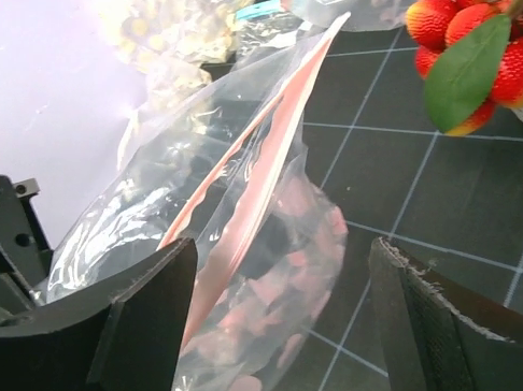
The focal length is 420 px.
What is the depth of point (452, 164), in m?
0.371
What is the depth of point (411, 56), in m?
0.467
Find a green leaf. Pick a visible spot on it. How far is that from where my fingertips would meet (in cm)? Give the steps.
Where the fingertips would meet: at (281, 250), depth: about 14.9 cm
Green leaf: at (461, 78), depth: about 25.6 cm
Forward = object depth - fingertip depth = 25.6 - 14.9 = 10.7 cm
Right of the fingertips: about 10.8 cm
Down from the fingertips: about -9.2 cm
Distance = sqrt(forward^2 + right^2 + down^2) = sqrt(10.7^2 + 10.8^2 + (-9.2)^2) = 17.8 cm
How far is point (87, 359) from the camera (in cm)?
7.0
